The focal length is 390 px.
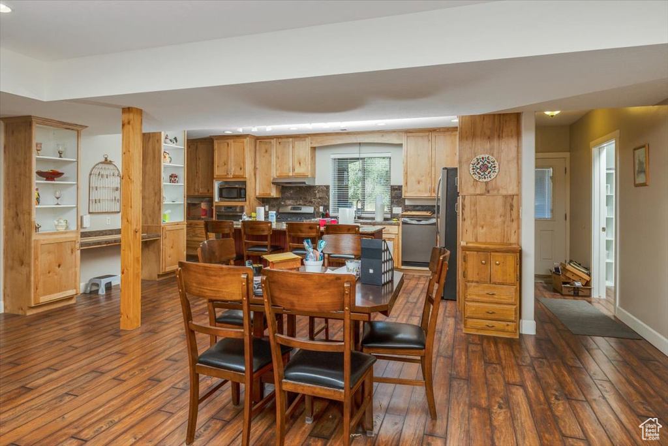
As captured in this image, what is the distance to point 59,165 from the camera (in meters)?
4.88

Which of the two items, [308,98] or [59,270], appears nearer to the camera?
[308,98]

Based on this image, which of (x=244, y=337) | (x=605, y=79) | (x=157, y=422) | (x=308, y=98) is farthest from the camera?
(x=308, y=98)

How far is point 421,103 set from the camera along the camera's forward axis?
11.9 feet

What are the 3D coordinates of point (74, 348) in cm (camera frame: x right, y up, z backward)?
(-226, -109, -340)

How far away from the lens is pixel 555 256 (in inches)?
260

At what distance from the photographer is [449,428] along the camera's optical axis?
7.26ft

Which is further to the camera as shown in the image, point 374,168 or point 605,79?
point 374,168

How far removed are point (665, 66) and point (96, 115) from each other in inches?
201

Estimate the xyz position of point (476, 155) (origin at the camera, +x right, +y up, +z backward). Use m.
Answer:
(1.51, 0.71, -4.14)

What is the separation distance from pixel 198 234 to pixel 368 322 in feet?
19.5

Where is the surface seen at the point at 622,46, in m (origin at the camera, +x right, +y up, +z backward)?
(1.69, 1.04, -2.29)

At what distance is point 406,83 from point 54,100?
10.8ft

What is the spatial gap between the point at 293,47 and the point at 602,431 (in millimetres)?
3151

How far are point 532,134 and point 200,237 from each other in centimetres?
608

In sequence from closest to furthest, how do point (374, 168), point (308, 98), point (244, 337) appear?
1. point (244, 337)
2. point (308, 98)
3. point (374, 168)

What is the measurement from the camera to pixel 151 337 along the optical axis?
3.64 m

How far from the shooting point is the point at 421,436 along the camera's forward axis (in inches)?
83.9

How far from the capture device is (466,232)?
13.8ft

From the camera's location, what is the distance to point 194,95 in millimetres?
3402

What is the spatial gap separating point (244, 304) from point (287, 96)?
7.27 feet

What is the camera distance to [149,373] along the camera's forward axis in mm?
2889
